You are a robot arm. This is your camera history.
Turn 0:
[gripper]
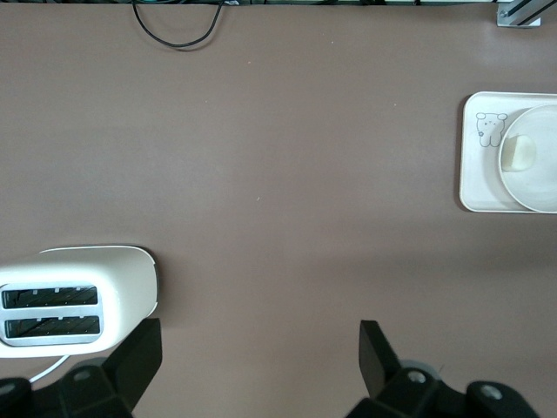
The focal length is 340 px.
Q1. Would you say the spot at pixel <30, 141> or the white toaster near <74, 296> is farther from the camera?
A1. The spot at pixel <30, 141>.

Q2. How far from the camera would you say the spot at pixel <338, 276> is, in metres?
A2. 0.636 m.

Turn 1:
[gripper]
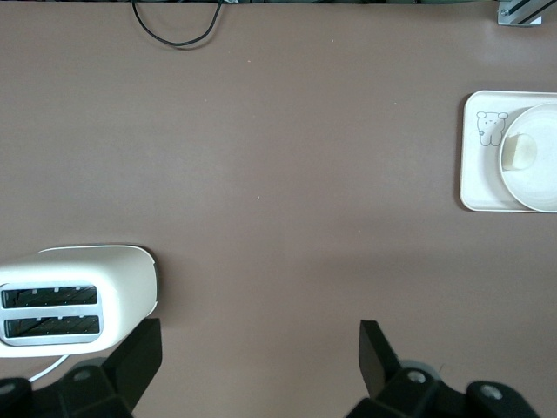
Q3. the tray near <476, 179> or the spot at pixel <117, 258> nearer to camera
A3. The spot at pixel <117, 258>.

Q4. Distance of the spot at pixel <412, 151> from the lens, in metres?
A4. 0.627 m.

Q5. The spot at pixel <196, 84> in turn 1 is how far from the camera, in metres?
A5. 0.605 m.

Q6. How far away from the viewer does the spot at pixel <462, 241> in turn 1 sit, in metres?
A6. 0.640 m.

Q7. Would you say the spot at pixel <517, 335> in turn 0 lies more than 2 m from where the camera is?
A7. No.

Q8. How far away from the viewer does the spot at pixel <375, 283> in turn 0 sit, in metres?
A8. 0.640 m.

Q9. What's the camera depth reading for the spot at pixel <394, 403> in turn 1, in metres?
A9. 0.088 m.

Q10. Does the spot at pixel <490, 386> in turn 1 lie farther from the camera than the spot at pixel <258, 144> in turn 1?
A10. No.

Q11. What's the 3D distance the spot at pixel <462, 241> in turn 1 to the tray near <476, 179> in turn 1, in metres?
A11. 0.119 m.

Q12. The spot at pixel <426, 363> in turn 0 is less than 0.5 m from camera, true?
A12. No.

